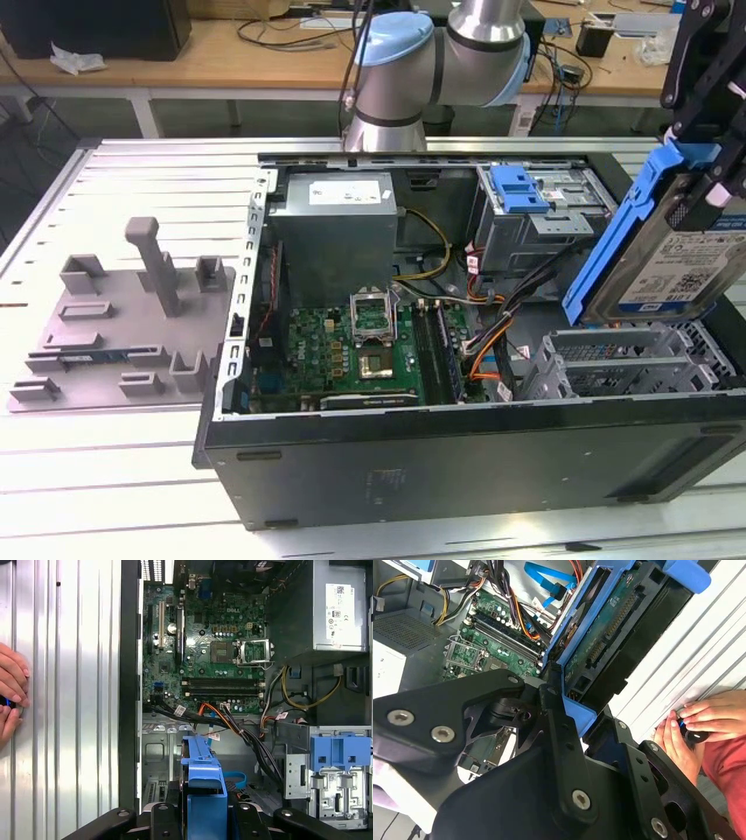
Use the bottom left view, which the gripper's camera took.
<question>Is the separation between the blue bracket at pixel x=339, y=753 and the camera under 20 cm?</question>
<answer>No.</answer>
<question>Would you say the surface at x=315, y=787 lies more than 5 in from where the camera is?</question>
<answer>Yes.</answer>
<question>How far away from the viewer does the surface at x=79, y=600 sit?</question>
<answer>About 44.8 cm.</answer>
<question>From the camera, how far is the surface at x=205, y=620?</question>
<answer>About 45.1 cm.</answer>
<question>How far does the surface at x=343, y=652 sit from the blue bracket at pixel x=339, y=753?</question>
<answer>About 14.4 cm.</answer>
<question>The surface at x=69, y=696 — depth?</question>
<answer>About 44.4 cm.</answer>
